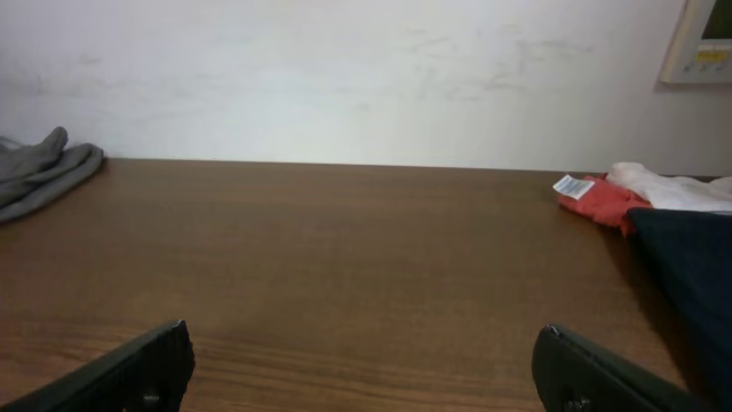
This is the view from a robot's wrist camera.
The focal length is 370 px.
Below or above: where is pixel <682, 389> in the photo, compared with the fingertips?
Pixel <682, 389> appears below the fingertips in the photo.

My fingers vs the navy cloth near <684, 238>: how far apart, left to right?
That's 31.3 cm right.

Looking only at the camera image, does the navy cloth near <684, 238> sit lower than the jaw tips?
No.

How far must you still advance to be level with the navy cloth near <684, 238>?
24.4 cm or so.

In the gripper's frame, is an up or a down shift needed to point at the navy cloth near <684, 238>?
The gripper should go down.

